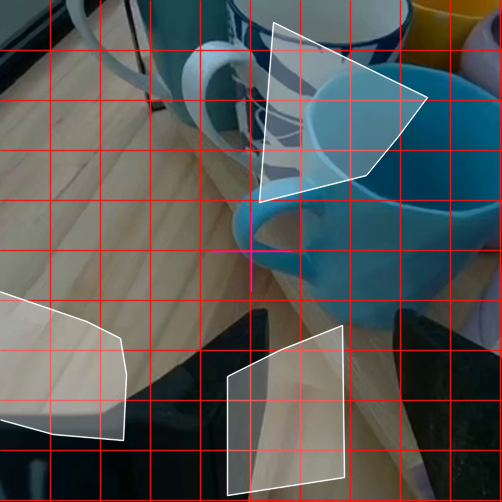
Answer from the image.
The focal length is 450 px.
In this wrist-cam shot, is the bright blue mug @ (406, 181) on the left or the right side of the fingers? My answer: right.
